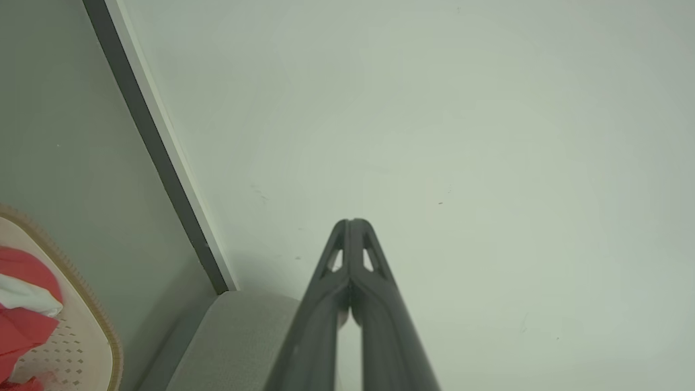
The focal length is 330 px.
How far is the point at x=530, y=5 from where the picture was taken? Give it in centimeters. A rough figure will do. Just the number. 50
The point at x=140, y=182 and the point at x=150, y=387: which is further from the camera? point at x=140, y=182
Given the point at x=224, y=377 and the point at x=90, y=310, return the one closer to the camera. point at x=90, y=310
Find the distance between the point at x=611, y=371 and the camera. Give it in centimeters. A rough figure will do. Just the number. 92
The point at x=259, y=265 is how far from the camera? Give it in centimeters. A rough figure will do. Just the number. 79
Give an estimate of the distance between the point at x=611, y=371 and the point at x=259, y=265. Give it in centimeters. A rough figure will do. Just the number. 111
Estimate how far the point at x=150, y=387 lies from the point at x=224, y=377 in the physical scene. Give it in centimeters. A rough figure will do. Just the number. 15
